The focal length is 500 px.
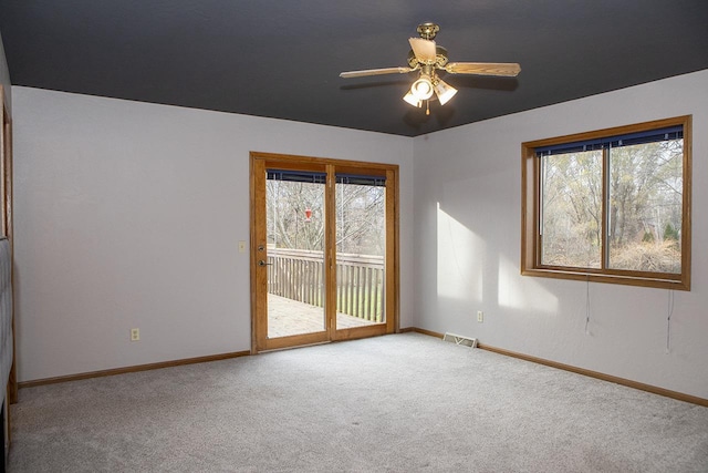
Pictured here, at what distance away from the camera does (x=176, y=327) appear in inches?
177

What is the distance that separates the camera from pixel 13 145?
381 centimetres

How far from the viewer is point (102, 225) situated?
4156 millimetres

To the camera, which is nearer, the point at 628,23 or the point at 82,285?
the point at 628,23

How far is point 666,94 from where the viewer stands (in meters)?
3.68

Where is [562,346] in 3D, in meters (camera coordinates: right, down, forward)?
(1.83, 0.96, 4.38)

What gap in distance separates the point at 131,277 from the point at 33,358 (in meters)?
0.92

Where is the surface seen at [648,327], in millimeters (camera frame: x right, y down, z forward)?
(2238, 689, 3791)

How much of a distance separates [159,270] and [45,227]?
0.93m

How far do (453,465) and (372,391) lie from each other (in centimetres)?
121

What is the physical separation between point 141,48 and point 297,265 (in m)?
2.67

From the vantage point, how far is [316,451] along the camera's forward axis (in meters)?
2.79

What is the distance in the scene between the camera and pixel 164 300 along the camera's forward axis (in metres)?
4.43

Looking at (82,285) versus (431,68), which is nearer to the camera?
(431,68)

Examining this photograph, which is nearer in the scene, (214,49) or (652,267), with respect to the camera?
(214,49)

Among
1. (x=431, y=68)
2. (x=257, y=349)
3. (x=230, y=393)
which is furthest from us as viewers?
(x=257, y=349)

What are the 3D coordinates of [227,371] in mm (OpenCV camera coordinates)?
(-1083, 1154, 4270)

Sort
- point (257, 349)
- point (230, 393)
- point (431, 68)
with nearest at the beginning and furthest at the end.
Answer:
point (431, 68) → point (230, 393) → point (257, 349)

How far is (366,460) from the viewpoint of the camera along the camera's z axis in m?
2.68

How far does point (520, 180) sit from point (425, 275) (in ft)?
5.36

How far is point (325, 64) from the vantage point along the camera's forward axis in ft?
11.0

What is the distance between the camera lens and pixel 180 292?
451 cm

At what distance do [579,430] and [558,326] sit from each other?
1.47 metres
